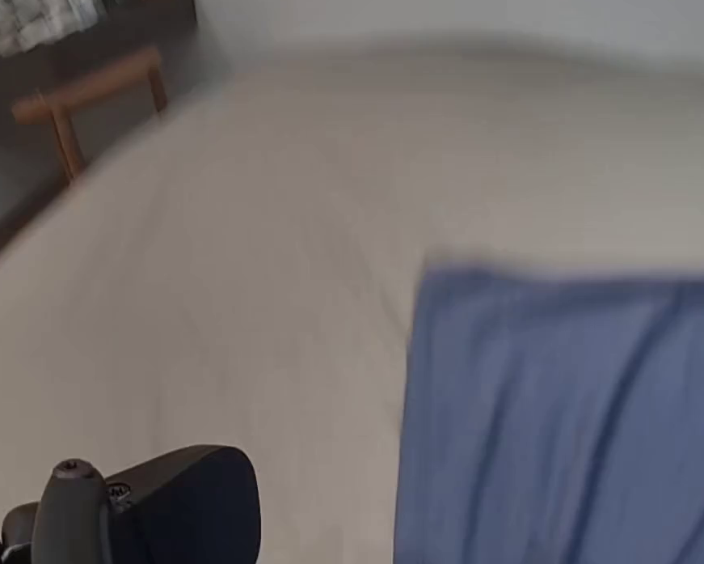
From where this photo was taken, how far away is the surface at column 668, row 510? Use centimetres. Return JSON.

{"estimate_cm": 25.1}

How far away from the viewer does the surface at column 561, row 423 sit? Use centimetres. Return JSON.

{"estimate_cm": 33.0}

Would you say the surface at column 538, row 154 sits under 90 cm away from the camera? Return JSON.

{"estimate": true}

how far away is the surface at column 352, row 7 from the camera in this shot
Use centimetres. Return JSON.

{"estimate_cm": 121.6}

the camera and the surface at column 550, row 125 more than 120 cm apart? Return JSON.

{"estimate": false}

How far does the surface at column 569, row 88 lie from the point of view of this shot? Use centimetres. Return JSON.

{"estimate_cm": 91.0}

